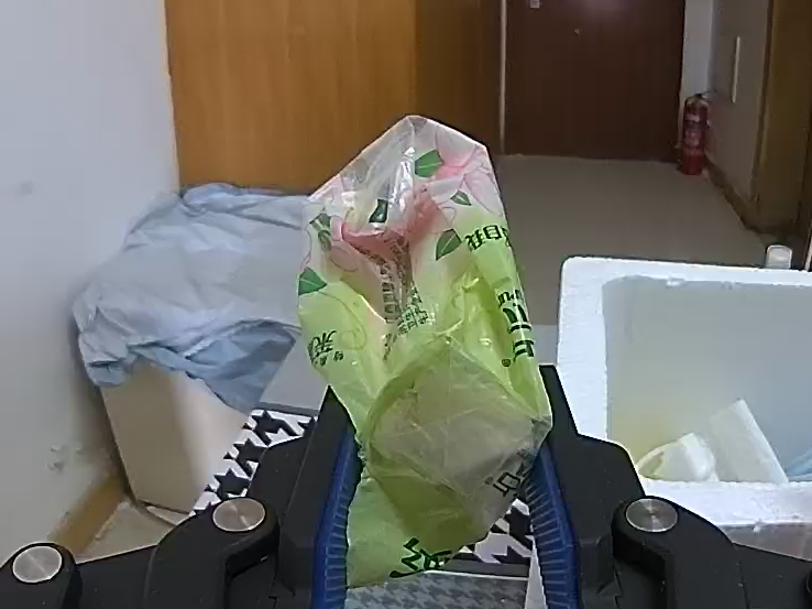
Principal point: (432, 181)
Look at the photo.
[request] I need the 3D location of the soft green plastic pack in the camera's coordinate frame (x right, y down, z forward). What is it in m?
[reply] (-0.002, 0.018, 0.106)
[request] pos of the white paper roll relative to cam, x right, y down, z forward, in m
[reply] (0.145, 0.112, 0.286)
